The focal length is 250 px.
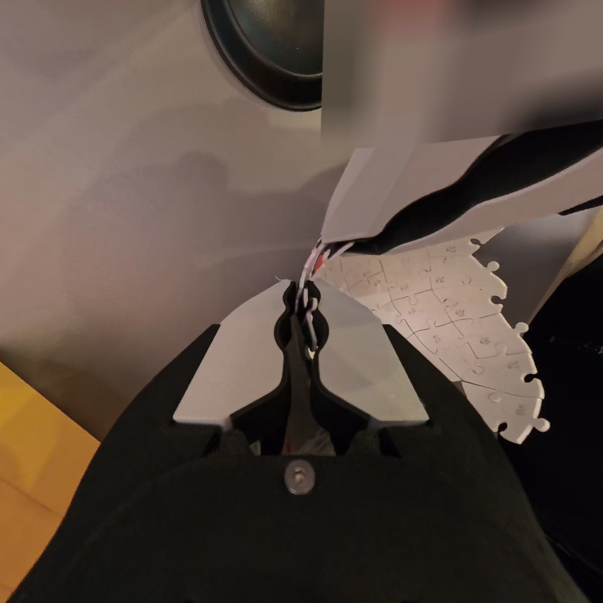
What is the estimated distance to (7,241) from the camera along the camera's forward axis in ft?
0.385

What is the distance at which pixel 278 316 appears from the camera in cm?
9.7

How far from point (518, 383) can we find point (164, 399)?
6.56 inches

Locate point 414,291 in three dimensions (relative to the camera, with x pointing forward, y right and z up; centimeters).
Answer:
(17.0, 7.6, 0.7)

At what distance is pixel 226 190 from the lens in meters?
0.146

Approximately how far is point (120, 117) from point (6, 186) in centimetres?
6.0

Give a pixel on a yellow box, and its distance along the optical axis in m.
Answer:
[29,440], 0.105 m

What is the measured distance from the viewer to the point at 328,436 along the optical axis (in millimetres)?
195

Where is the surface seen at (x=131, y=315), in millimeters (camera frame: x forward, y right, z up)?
(139, -94, -8)

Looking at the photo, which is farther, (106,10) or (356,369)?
(106,10)

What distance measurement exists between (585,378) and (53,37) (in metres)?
0.447

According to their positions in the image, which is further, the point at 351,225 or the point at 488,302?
the point at 488,302

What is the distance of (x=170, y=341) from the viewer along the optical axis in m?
0.148

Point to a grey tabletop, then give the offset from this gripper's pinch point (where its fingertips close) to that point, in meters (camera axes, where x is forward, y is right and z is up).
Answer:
(114,195), offset (-0.014, -0.096, 0.044)

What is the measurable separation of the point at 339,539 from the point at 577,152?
91 mm

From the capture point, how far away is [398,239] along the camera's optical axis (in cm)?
8.3

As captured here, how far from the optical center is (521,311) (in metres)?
0.251

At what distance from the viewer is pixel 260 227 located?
15.6cm

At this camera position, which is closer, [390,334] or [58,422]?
[390,334]
